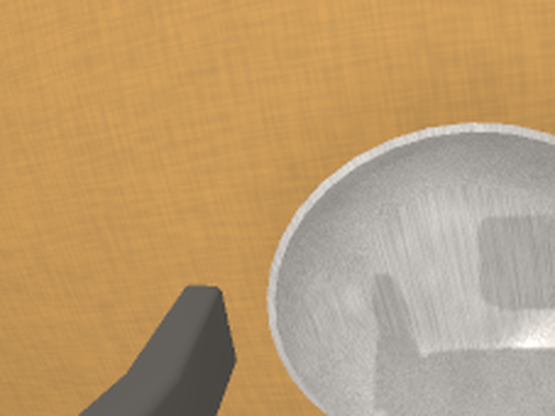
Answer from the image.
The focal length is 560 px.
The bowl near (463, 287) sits 24 cm from the camera.
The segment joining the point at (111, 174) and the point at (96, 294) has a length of 7 cm.
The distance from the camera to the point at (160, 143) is 24 cm.
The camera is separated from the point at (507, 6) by 19 cm.
